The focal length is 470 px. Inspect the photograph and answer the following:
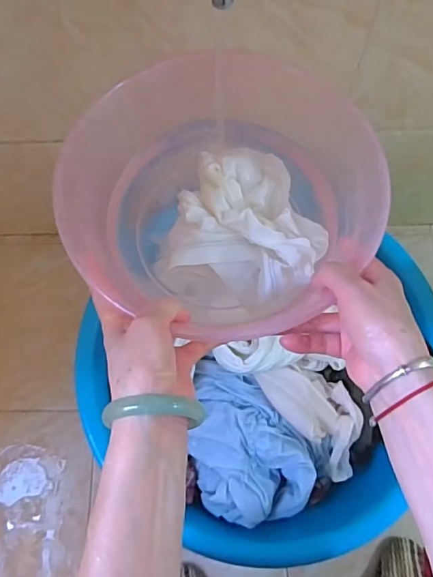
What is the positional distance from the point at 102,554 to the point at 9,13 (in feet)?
1.453

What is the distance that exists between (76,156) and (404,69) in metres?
0.354

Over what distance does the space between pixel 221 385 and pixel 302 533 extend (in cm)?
20.6

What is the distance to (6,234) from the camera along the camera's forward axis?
876mm

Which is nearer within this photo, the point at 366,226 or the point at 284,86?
the point at 366,226

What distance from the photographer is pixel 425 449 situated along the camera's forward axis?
0.960 feet

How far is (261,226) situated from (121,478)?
26.1 cm

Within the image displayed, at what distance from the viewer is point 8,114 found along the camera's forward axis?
552mm

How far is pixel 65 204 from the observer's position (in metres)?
0.396

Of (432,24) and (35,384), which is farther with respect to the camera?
(35,384)

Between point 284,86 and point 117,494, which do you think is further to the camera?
point 284,86

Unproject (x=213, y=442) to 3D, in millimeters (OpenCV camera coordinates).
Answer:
(-4, 190, 587)

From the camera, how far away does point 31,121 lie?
22.33 inches

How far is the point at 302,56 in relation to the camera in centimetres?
46.1

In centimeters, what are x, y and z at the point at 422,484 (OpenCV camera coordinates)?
(12.6, 12.0, 29.4)

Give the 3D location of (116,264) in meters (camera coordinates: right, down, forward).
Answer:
(-0.096, -0.024, 0.454)

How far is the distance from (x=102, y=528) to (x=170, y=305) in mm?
148

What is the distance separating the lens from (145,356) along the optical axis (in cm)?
31.0

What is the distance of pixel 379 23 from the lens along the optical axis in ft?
1.425

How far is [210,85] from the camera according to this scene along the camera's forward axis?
0.488 m

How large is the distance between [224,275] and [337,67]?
0.803ft

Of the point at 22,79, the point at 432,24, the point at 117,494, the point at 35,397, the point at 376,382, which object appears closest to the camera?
the point at 117,494

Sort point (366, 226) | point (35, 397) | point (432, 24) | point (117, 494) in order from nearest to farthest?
point (117, 494)
point (366, 226)
point (432, 24)
point (35, 397)
